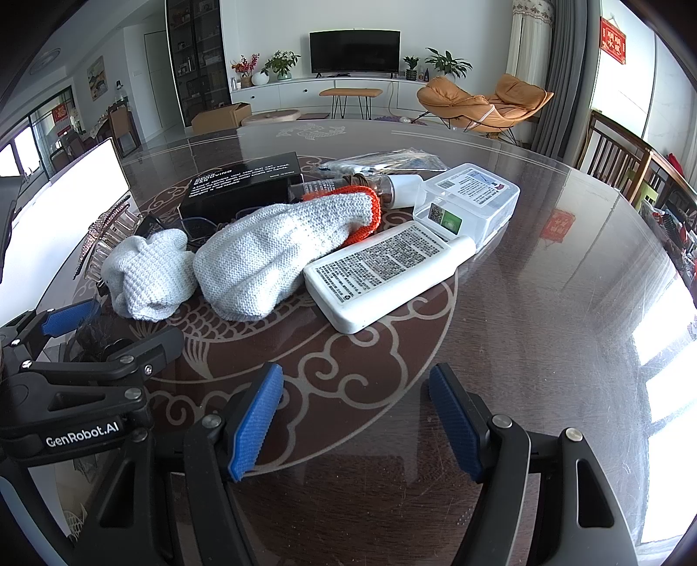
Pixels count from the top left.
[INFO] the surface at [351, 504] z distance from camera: 0.099 m
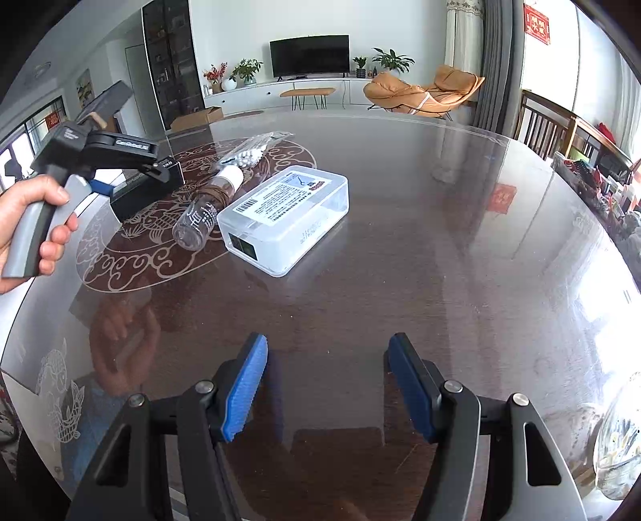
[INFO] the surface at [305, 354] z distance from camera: 0.115 m
